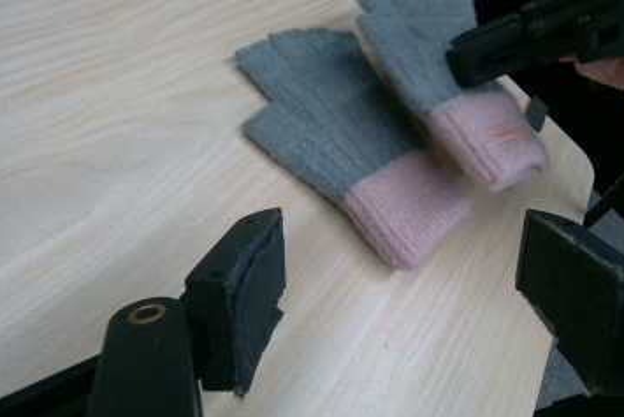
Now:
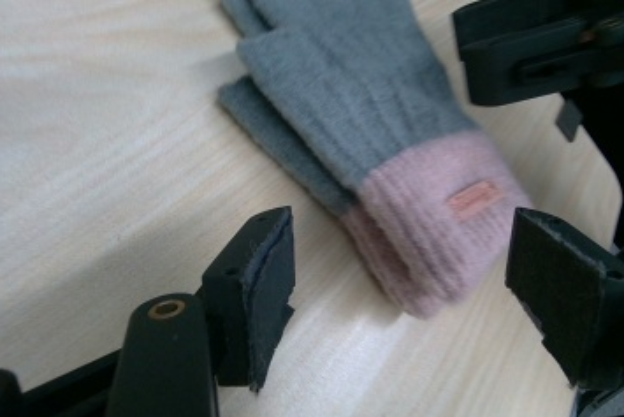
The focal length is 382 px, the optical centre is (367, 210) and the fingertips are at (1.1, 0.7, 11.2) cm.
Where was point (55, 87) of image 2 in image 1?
[141, 137]
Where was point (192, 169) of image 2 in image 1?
[231, 181]
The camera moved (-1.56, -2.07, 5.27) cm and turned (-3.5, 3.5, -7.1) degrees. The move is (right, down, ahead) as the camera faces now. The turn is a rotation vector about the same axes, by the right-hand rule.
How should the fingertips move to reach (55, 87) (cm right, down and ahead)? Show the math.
Match in image 1: (141, 137)
Lens distortion: small
Without the rotation = (141, 137) rotated by (3.5, -3.5, 7.1) degrees = (117, 79)
Parallax in x = 117 - 55 = 62 px
Pixels from centre = 117 - 367 = -250 px
Depth = (focal length * move right - pixels from centre * move ahead) / parallax = (382 * (-1.56) - (-250) * 5.27) / 62 = (-595.92 - (-1317.5)) / 62 = 721.58 / 62 = 11.6 cm
Right of the camera = (x - centre x) * depth / focal length = (55 - 367) * 11.6 / 382 = -9.5 cm
Down from the camera = (y - centre y) * depth / focal length = (87 - 210) * 11.6 / 382 = -3.7 cm
Offset = (right, down, depth) - fingertips = (-9.5, -3.7, 11.6) - (1.1, 0.7, 11.2) = (-10.6, -4.4, 0.4) cm
Would the fingertips close on that exact spot? no
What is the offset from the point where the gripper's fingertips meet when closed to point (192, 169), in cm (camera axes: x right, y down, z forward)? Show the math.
Match in image 1: (231, 181)
Lens distortion: small
Without the rotation = (231, 181) rotated by (3.5, -3.5, 7.1) degrees = (209, 138)
Parallax in y = 138 - 169 = -31 px
Pixels from centre = 138 - 210 = -72 px
Depth = (focal length * move down - pixels from centre * move ahead) / parallax = (382 * (-2.07) - (-72) * 5.27) / (-31) = (-790.74 - (-379.44)) / (-31) = -411.3 / (-31) = 13.3 cm
Right of the camera = (x - centre x) * depth / focal length = (192 - 367) * 13.3 / 382 = -6.1 cm
Down from the camera = (y - centre y) * depth / focal length = (169 - 210) * 13.3 / 382 = -1.4 cm
Offset = (right, down, depth) - fingertips = (-6.1, -1.4, 13.3) - (1.1, 0.7, 11.2) = (-7.2, -2.1, 2.1) cm
Would the fingertips close on that exact spot? no
